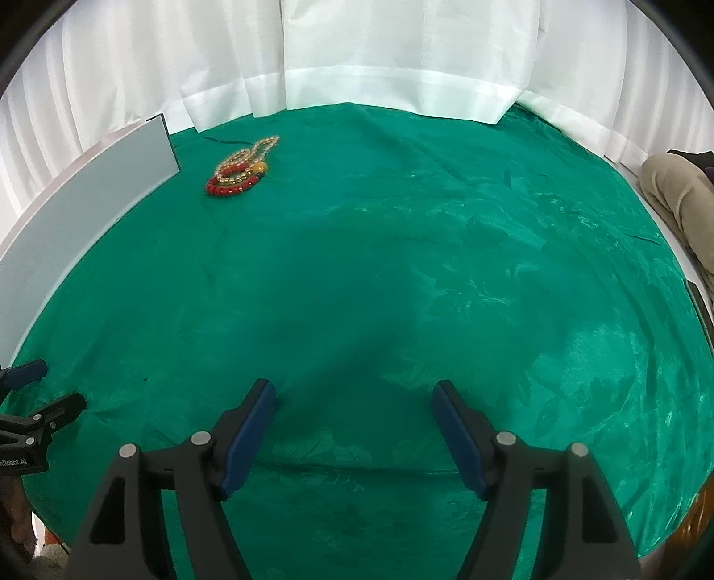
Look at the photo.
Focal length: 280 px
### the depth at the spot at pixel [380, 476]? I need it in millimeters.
101 millimeters

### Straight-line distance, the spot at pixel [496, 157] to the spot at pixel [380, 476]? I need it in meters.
0.354 meters

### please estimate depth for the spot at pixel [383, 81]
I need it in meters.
0.371 meters

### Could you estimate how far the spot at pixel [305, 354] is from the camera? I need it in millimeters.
136 millimeters

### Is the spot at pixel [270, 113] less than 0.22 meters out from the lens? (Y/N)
N

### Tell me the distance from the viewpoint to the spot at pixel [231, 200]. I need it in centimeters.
23.0 centimeters

